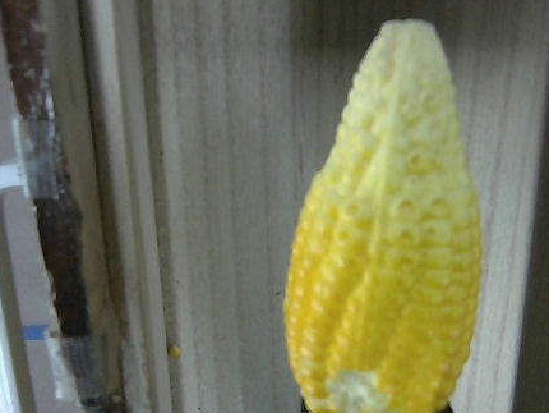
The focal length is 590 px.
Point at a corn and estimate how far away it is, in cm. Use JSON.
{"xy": [386, 260], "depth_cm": 11.8}
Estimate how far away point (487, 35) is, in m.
0.213
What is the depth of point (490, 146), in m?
0.225
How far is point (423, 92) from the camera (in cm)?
11.7
